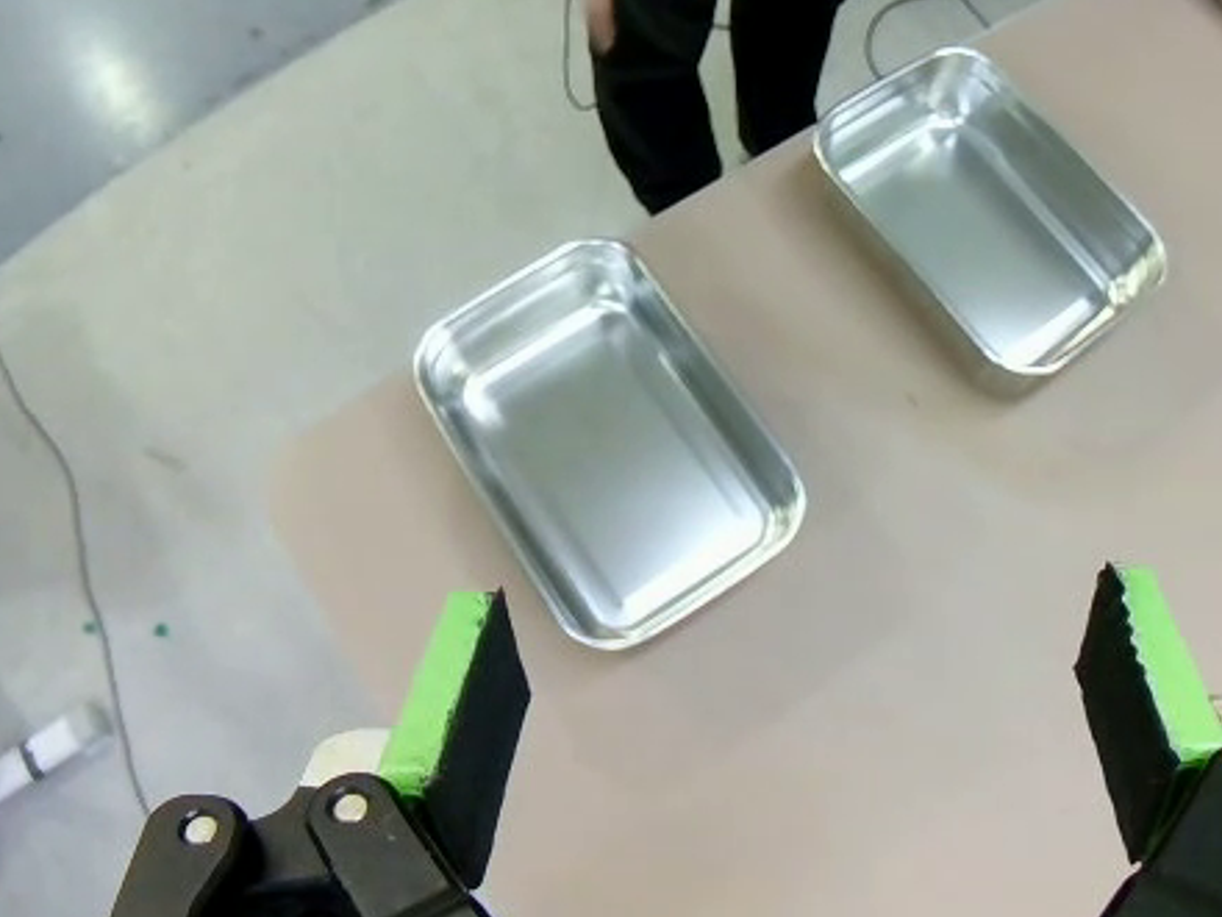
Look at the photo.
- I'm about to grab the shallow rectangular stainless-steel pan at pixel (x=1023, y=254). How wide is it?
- 186 millimetres.
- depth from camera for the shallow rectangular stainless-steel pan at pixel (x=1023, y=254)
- 568 millimetres.
